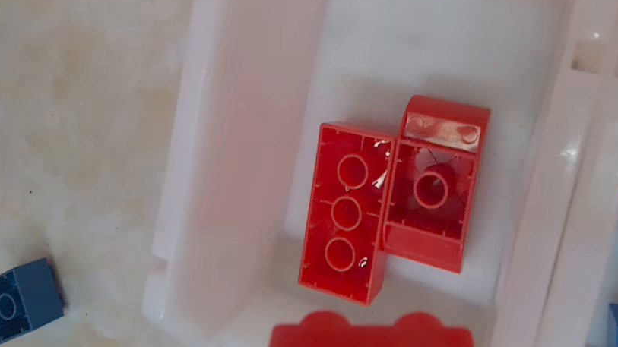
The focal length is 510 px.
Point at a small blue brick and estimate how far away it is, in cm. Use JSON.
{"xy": [22, 304], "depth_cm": 26.9}
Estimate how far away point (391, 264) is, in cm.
22.4
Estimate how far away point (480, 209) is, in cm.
21.1
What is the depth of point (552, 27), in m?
0.20
